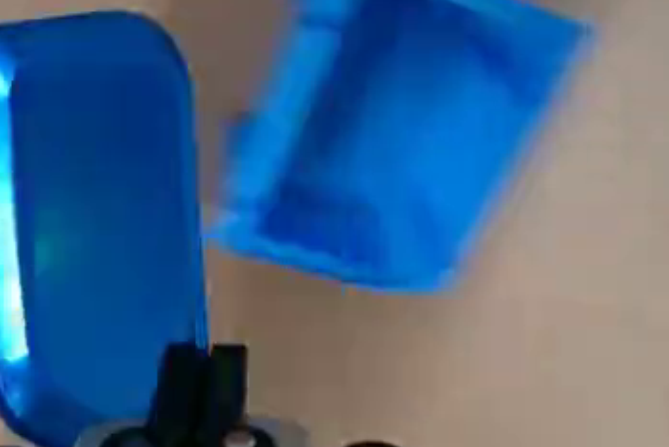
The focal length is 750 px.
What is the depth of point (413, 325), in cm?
45.4
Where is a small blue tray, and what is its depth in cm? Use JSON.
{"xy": [413, 83], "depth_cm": 38.7}
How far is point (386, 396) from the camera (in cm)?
47.7
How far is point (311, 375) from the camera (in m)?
0.470
